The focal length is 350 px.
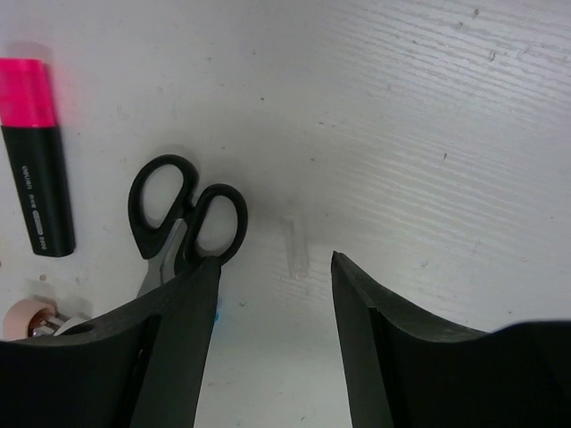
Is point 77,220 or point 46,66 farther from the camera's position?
point 77,220

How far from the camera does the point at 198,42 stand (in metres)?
0.162

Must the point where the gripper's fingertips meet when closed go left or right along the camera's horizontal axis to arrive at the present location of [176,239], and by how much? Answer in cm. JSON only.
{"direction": "left", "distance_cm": 5.4}

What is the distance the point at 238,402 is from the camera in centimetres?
21.8

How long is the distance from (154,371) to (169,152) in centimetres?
12.4

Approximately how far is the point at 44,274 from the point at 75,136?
9.2cm

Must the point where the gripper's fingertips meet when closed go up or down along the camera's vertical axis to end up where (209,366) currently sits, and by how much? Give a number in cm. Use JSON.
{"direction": "down", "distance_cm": 7.2}

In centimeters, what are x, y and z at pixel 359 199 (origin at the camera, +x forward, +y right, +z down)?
(17.0, 3.5, -0.8)

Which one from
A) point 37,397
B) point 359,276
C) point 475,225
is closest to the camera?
point 37,397

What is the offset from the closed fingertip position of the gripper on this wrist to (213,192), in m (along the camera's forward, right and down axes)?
(0.023, -0.031, -0.031)

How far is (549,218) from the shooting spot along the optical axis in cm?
15.8

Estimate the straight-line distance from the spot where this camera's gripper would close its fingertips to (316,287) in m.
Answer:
0.047

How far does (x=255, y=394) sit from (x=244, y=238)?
0.332ft

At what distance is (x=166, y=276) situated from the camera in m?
0.196

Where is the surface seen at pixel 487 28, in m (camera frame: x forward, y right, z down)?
(0.142, 0.082, -0.077)

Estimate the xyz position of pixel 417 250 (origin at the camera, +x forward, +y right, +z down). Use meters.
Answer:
(0.172, 0.064, 0.017)

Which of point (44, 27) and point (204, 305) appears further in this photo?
point (44, 27)

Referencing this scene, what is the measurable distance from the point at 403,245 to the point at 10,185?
0.222 metres

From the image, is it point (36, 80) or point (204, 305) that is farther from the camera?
point (36, 80)

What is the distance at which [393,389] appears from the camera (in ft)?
0.216

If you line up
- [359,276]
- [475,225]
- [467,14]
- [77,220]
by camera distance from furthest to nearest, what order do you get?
1. [77,220]
2. [475,225]
3. [467,14]
4. [359,276]

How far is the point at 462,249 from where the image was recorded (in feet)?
0.553

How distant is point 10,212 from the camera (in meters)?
0.207

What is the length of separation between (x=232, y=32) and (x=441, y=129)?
103 millimetres

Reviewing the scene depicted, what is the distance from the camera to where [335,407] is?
0.678 feet

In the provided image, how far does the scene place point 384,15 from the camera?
147 millimetres

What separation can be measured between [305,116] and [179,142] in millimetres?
65
